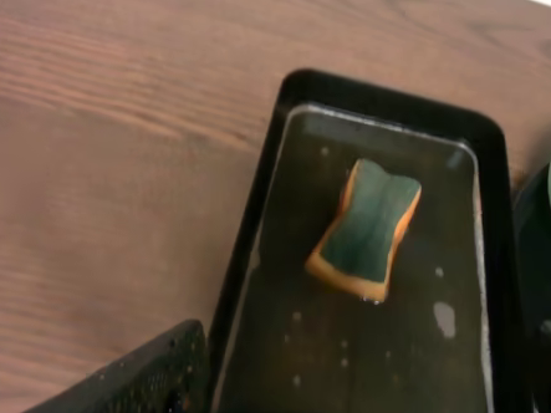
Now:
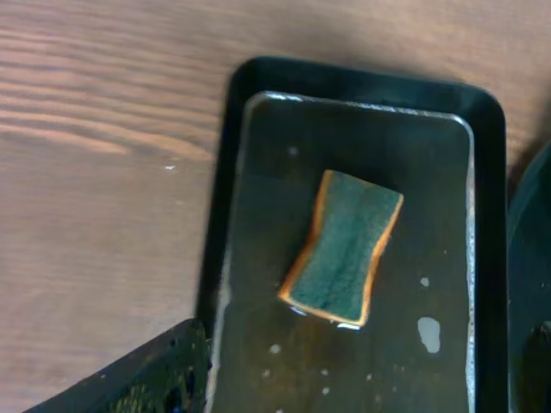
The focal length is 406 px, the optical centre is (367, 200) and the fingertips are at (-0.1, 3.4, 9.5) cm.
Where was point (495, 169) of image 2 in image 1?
[498, 178]
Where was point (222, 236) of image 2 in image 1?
[257, 208]
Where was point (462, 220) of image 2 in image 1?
[470, 225]
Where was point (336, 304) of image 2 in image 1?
[362, 267]
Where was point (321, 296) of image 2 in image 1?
[348, 259]
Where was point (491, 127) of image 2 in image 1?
[493, 146]
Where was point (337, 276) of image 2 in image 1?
[364, 245]
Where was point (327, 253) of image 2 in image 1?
[355, 224]
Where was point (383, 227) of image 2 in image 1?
[406, 207]
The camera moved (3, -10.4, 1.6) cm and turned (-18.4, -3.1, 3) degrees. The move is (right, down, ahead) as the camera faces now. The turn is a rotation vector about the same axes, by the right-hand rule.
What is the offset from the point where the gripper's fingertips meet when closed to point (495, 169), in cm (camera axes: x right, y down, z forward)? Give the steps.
In image 1: (498, 178)
Lens distortion: small
Corrected for the turn = (498, 178) rotated by (18.4, 3.1, -3) degrees = (529, 30)
Parallax in y = 30 - 169 = -139 px
Pixels from centre = 30 - 200 = -170 px
Depth = (focal length * move down - pixels from centre * move ahead) / parallax = (406 * (-10.4) - (-170) * 1.6) / (-139) = (-4222.4 - (-272)) / (-139) = -3950.4 / (-139) = 28.4 cm
Right of the camera = (x - centre x) * depth / focal length = (495 - 367) * 28.4 / 406 = 9.0 cm
Down from the camera = (y - centre y) * depth / focal length = (169 - 200) * 28.4 / 406 = -2.2 cm
Offset = (right, down, depth) - fingertips = (9.0, -2.2, 28.4) - (-0.1, 3.4, 9.5) = (9.1, -5.6, 18.9) cm
Would closing now pinch that exact spot? no
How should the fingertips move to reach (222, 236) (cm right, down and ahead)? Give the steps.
In image 1: (257, 208)
Lens distortion: small
Corrected for the turn = (257, 208) rotated by (18.4, 3.1, -3) degrees = (273, 80)
Parallax in y = 80 - 236 = -156 px
Pixels from centre = 80 - 200 = -120 px
Depth = (focal length * move down - pixels from centre * move ahead) / parallax = (406 * (-10.4) - (-120) * 1.6) / (-156) = (-4222.4 - (-192)) / (-156) = -4030.4 / (-156) = 25.8 cm
Right of the camera = (x - centre x) * depth / focal length = (222 - 367) * 25.8 / 406 = -9.2 cm
Down from the camera = (y - centre y) * depth / focal length = (236 - 200) * 25.8 / 406 = 2.3 cm
Offset = (right, down, depth) - fingertips = (-9.2, 2.3, 25.8) - (-0.1, 3.4, 9.5) = (-9.1, -1.1, 16.3) cm
Would closing now pinch that exact spot? no
